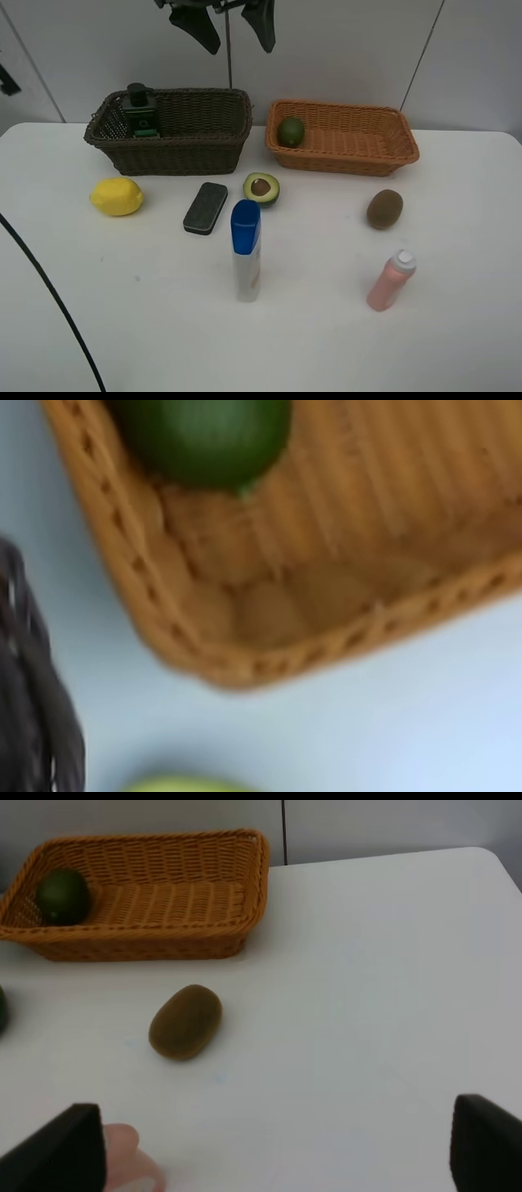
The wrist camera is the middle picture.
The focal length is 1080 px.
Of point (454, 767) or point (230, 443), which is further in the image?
point (454, 767)

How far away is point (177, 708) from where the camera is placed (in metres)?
0.39

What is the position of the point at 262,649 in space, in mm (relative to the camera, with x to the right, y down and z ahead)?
(1, 16, 317)

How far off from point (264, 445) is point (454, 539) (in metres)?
0.08

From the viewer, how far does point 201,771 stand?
391mm

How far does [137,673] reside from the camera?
0.39 m

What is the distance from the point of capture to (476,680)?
42.0 centimetres

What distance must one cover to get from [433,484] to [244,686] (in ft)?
0.45

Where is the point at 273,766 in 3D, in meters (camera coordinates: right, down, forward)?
(0.005, 0.063, 0.398)

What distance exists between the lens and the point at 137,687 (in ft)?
1.28

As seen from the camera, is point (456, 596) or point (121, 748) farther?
point (121, 748)

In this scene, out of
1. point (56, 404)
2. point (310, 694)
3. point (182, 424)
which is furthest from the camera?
point (310, 694)

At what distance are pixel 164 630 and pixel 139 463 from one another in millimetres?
80

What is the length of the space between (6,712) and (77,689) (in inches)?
3.54

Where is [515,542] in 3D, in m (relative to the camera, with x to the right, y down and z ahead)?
(0.083, -0.018, 0.353)

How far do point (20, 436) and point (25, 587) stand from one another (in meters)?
0.12

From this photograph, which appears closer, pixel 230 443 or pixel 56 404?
pixel 56 404

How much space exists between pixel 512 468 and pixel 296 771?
0.467 ft

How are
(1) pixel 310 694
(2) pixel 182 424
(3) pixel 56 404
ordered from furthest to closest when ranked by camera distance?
1. (1) pixel 310 694
2. (2) pixel 182 424
3. (3) pixel 56 404

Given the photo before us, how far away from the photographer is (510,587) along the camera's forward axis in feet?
1.09

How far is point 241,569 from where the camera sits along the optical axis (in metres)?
0.39

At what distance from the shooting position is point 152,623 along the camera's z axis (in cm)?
30.6

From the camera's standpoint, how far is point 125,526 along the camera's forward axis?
11.90 inches
